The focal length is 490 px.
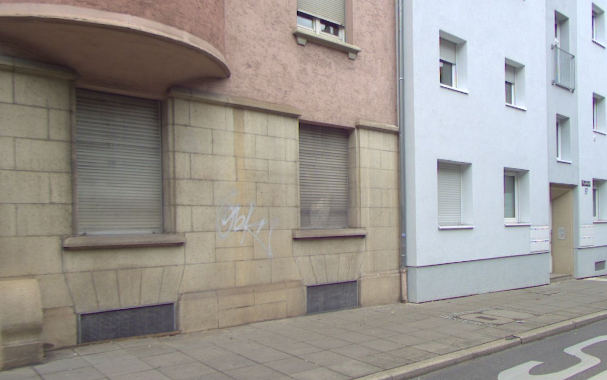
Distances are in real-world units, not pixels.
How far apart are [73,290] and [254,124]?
357 cm

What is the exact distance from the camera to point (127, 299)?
6475 mm

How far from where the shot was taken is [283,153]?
828 centimetres

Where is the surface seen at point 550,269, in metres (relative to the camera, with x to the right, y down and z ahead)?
(6.88, 2.14, 13.43)

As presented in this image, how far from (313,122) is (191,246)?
3.34 metres

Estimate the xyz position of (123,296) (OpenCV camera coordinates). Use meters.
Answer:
(-2.37, 1.35, 6.46)

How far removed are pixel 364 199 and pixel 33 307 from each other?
19.4ft

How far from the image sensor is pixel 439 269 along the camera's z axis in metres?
10.3

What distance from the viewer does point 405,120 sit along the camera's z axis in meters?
10.1

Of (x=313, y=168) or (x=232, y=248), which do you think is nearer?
(x=232, y=248)

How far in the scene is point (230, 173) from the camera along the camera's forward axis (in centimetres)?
764

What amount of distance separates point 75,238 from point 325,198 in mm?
4518

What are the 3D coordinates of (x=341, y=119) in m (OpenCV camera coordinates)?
(0.70, -1.25, 9.22)

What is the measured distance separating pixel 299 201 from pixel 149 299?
2.99m

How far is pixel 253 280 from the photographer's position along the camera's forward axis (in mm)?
7755

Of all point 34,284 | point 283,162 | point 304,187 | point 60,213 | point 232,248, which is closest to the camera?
point 34,284

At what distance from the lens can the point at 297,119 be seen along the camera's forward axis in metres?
8.51

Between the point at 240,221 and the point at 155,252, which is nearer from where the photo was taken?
the point at 155,252

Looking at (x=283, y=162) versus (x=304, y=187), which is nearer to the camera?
(x=283, y=162)

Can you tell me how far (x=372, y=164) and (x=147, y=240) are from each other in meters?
4.74

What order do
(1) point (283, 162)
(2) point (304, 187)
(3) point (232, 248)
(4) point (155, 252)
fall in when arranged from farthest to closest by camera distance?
(2) point (304, 187) > (1) point (283, 162) > (3) point (232, 248) > (4) point (155, 252)

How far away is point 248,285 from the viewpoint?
7.63m

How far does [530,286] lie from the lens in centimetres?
1260
